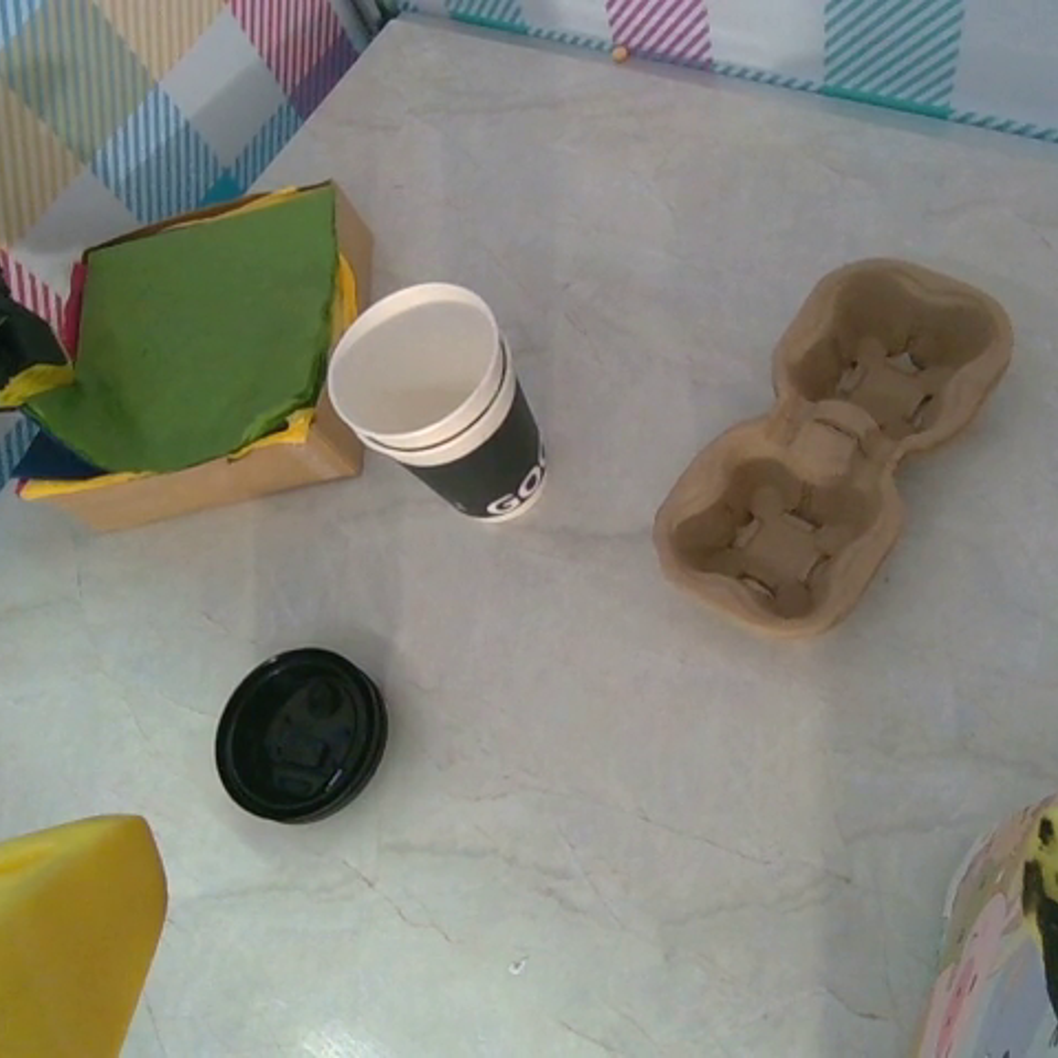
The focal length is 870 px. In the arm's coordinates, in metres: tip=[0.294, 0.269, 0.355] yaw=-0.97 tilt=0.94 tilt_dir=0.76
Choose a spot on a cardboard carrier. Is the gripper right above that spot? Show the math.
Cardboard carrier: at (834, 448)
Where the gripper would land: (757, 940)
Offset right in the image ≈ 0.061 m
Offset up in the image ≈ 0.214 m
Image right, in the arm's axes = (cos(yaw), sin(yaw)) = (cos(-0.97), sin(-0.97)) = (0.565, -0.825)
Image up, in the arm's axes = (-sin(yaw), cos(yaw)) = (0.825, 0.565)
Move = offset right · image right + offset up · image up = 0.061 · (0.565, -0.825) + 0.214 · (0.825, 0.565) = (0.211, 0.071) m
Target = tip + move = (0.294, 0.269) + (0.211, 0.071) = (0.505, 0.340) m
Distance to move = √(0.211² + 0.071²) = 0.223 m
Lined up (within 0.02 m)? 0.223 ≥ 0.02, so no
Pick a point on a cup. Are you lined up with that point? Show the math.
Cup: at (446, 411)
Where the gripper would land: (757, 940)
Offset right in the image ≈ -0.125 m
Offset up in the image ≈ 0.241 m
Image right, in the arm's axes = (cos(yaw), sin(yaw)) = (cos(-0.97), sin(-0.97)) = (0.565, -0.825)
Image up, in the arm's axes = (-sin(yaw), cos(yaw)) = (0.825, 0.565)
Move = offset right · image right + offset up · image up = -0.125 · (0.565, -0.825) + 0.241 · (0.825, 0.565) = (0.128, 0.239) m
Target = tip + move = (0.294, 0.269) + (0.128, 0.239) = (0.422, 0.508) m
Distance to move = √(0.128² + 0.239²) = 0.271 m
Lined up (within 0.02 m)? 0.271 ≥ 0.02, so no
